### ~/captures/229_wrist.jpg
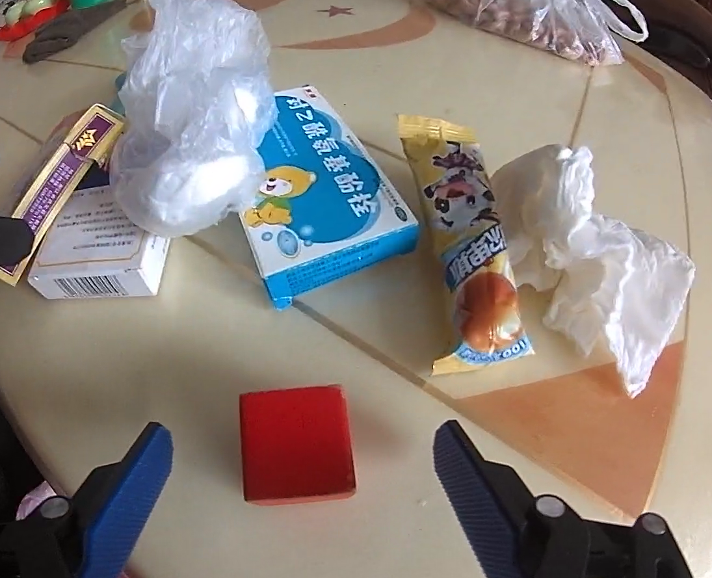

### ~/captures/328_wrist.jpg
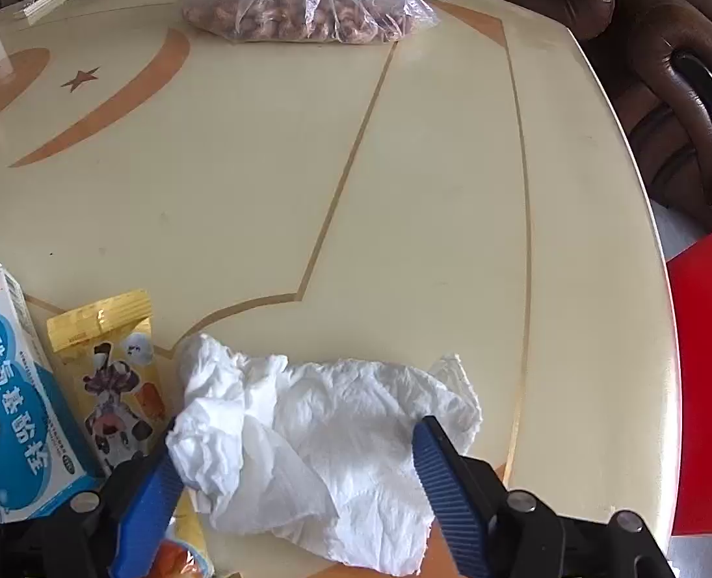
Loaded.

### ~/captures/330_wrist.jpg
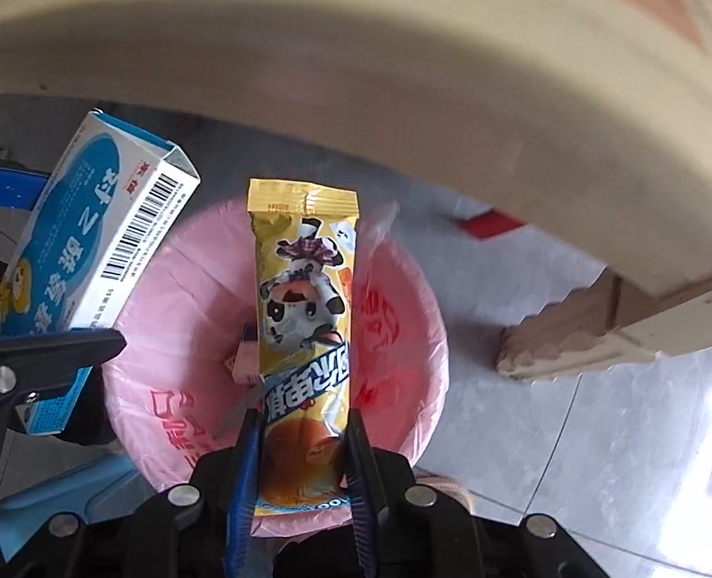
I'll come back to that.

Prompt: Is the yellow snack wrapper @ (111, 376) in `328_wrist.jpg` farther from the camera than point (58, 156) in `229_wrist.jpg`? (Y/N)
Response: N

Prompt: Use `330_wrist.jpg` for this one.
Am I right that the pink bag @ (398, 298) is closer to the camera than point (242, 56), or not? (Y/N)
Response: N

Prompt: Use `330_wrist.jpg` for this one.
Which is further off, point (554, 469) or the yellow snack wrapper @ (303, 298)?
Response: point (554, 469)

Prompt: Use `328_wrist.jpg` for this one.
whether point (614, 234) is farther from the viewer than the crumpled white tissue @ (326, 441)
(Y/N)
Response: Y

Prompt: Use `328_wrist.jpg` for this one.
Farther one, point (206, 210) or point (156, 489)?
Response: point (206, 210)

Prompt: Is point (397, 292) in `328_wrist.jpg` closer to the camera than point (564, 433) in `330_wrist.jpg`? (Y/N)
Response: Y

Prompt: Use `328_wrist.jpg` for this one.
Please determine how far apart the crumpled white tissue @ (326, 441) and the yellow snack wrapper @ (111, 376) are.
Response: approximately 7 cm

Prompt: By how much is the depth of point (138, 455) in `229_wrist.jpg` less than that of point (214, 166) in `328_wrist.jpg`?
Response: 12 cm

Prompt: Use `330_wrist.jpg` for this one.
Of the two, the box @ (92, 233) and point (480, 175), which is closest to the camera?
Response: the box @ (92, 233)

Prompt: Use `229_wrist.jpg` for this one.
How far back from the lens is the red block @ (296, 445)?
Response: approximately 10 cm

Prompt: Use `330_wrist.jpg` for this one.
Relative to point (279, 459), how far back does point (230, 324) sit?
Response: approximately 35 cm

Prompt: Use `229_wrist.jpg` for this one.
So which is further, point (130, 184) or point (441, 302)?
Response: point (441, 302)

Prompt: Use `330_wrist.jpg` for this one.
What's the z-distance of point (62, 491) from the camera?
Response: approximately 31 cm

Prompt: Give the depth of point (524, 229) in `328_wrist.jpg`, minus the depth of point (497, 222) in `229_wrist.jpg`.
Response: 6 cm

